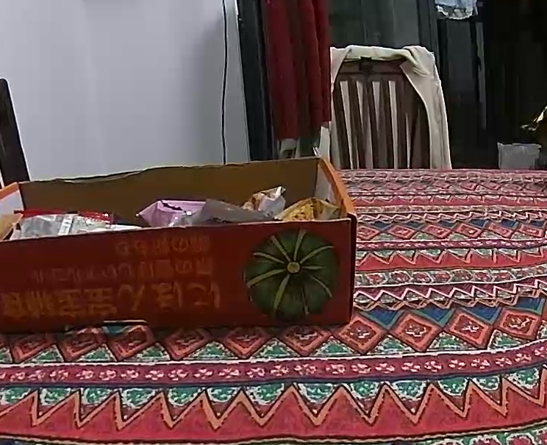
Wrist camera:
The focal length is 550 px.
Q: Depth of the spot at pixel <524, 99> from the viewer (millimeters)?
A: The depth is 3615mm.
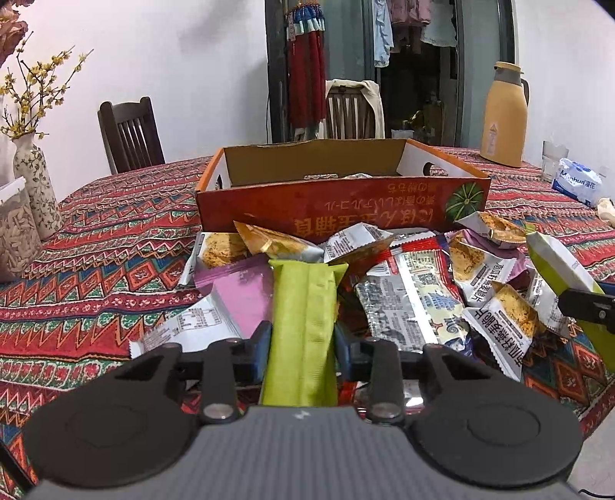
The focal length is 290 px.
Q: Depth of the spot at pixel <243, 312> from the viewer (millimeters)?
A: The depth is 187mm.
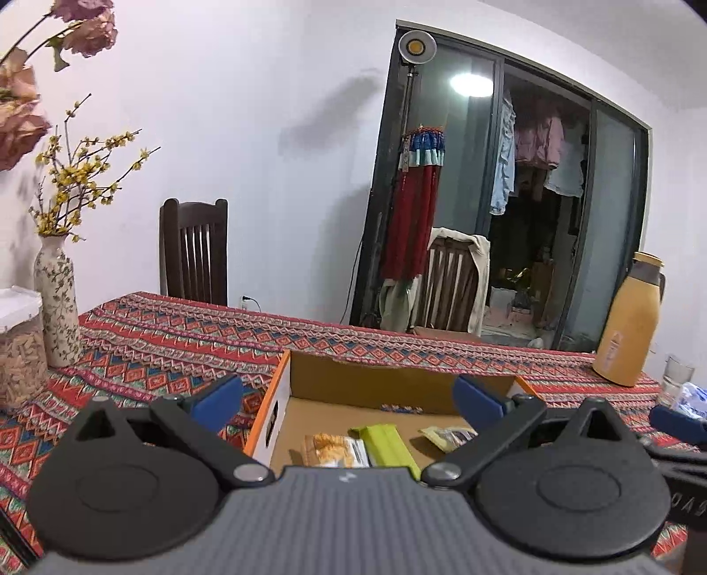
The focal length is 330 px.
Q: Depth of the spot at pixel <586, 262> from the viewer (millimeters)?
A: The depth is 2083mm.
